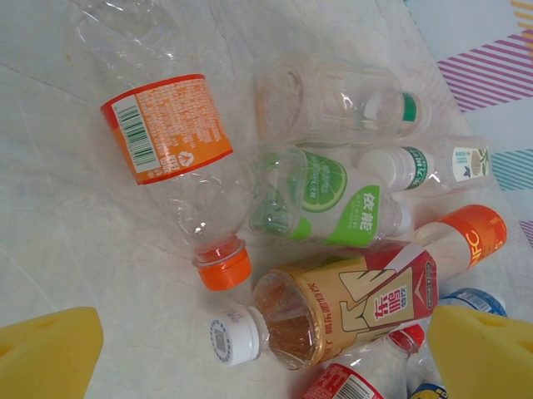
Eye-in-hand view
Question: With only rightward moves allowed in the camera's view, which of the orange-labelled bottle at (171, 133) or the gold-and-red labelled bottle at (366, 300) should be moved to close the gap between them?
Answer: the orange-labelled bottle

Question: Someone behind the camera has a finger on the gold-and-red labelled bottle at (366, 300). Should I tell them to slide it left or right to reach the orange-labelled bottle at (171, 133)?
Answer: left

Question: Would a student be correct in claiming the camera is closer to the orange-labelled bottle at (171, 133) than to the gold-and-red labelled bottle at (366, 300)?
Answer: yes

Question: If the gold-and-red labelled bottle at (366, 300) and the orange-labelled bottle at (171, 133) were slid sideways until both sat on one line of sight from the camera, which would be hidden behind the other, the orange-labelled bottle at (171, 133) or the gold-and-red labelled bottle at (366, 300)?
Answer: the gold-and-red labelled bottle

